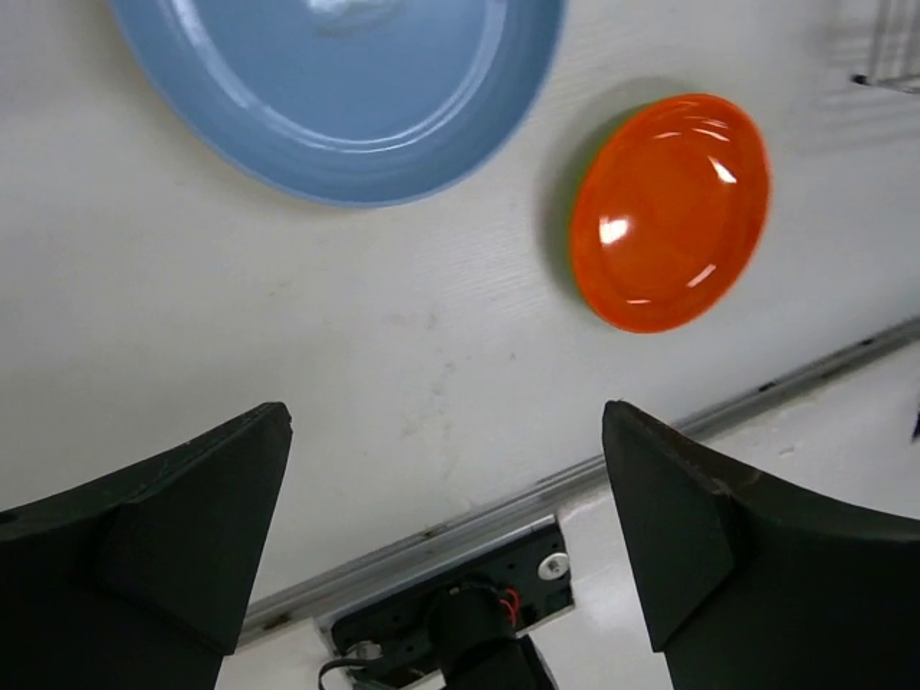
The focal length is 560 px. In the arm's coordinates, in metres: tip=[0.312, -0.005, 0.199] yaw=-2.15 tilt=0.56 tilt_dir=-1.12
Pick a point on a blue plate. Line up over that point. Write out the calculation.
Blue plate: pixel (342, 101)
Spot straight below the gripper: (349, 252)
Gap right in the image ~ 0.001 m
Gap up in the image ~ 0.078 m
Image right, in the arm's axes = (cos(yaw), sin(yaw)) = (cos(-2.15), sin(-2.15)) = (-0.547, -0.837)
Image up, in the arm's axes = (-sin(yaw), cos(yaw)) = (0.837, -0.547)
Move = gap right * image right + gap up * image up = 0.001 * (-0.547, -0.837) + 0.078 * (0.837, -0.547) = (0.065, -0.044) m
New position = tip + move = (0.312, -0.005) + (0.065, -0.044) = (0.377, -0.049) m
Length of the move = sqrt(0.065**2 + (-0.044)**2) = 0.078 m
Lined up before moving (within 0.02 m)? 0.078 >= 0.02, so no
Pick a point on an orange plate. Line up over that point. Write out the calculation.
Orange plate: pixel (669, 216)
Spot straight below the gripper: (349, 252)
Gap right in the image ~ 0.208 m
Gap up in the image ~ 0.008 m
Image right, in the arm's axes = (cos(yaw), sin(yaw)) = (cos(-2.15), sin(-2.15)) = (-0.547, -0.837)
Image up, in the arm's axes = (-sin(yaw), cos(yaw)) = (0.837, -0.547)
Move = gap right * image right + gap up * image up = 0.208 * (-0.547, -0.837) + 0.008 * (0.837, -0.547) = (-0.107, -0.178) m
New position = tip + move = (0.312, -0.005) + (-0.107, -0.178) = (0.205, -0.183) m
Length of the move = sqrt((-0.107)**2 + (-0.178)**2) = 0.208 m
Lined up before moving (within 0.02 m)? 0.208 >= 0.02, so no
